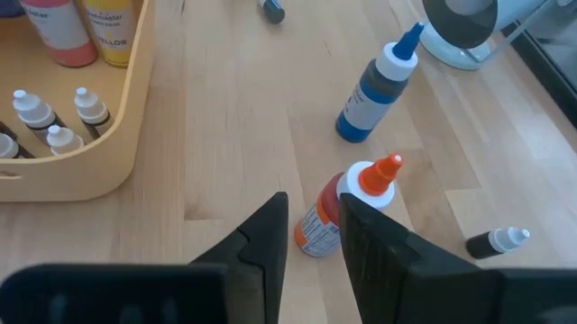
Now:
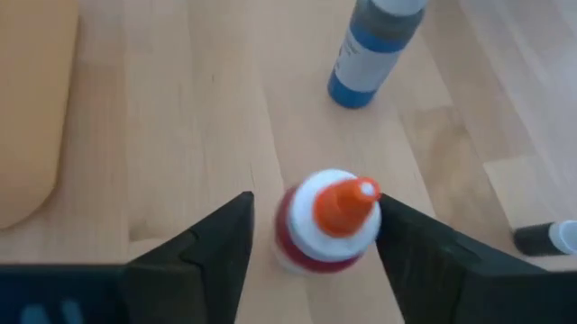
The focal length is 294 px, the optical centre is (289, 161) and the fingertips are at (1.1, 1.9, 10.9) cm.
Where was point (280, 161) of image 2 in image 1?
[300, 174]
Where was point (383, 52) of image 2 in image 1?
[380, 103]
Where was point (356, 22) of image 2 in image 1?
[364, 80]
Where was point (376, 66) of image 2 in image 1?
[374, 112]
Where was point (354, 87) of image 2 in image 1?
[358, 126]
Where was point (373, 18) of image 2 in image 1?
[376, 79]
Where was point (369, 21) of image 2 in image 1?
[373, 81]
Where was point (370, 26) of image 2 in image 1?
[374, 85]
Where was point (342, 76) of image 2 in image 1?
[349, 117]
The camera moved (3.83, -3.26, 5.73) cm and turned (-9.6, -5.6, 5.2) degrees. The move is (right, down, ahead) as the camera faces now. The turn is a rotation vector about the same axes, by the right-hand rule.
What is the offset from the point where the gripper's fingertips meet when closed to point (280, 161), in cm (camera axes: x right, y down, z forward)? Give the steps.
Match in image 1: (300, 174)
Lens distortion: small
Corrected for the turn = (300, 174) rotated by (9.6, 5.6, -5.2) degrees = (328, 122)
Disparity in x = 328 - 280 = 48 px
Pixels from centre = 328 - 289 = 39 px
Depth = (focal length · move right - pixels from centre · move ahead) / disparity = (294 · 3.83 - 39 · 5.73) / 48 = (1126.02 - 223.47) / 48 = 902.55 / 48 = 18.8 cm
Right of the camera = (x - centre x) · depth / focal length = (280 - 289) · 18.8 / 294 = -0.6 cm
Down from the camera = (y - centre y) · depth / focal length = (161 - 161) · 18.8 / 294 = 0.0 cm
Offset = (right, down, depth) - fingertips = (-0.6, 0.0, 18.8) - (1.1, 1.9, 10.9) = (-1.7, -1.9, 7.9) cm
Between the fingers? no
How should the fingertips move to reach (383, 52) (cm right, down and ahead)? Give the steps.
Match in image 1: (380, 103)
Lens distortion: small
Corrected for the turn = (380, 103) rotated by (9.6, 5.6, -5.2) degrees = (410, 36)
Disparity in x = 410 - 383 = 27 px
Pixels from centre = 410 - 289 = 121 px
Depth = (focal length · move right - pixels from centre · move ahead) / disparity = (294 · 3.83 - 121 · 5.73) / 27 = (1126.02 - 693.33) / 27 = 432.69 / 27 = 16.0 cm
Right of the camera = (x - centre x) · depth / focal length = (383 - 289) · 16.0 / 294 = 5.1 cm
Down from the camera = (y - centre y) · depth / focal length = (52 - 161) · 16.0 / 294 = -5.9 cm
Offset = (right, down, depth) - fingertips = (5.1, -5.9, 16.0) - (1.1, 1.9, 10.9) = (4.0, -7.8, 5.1) cm
Between the fingers? no
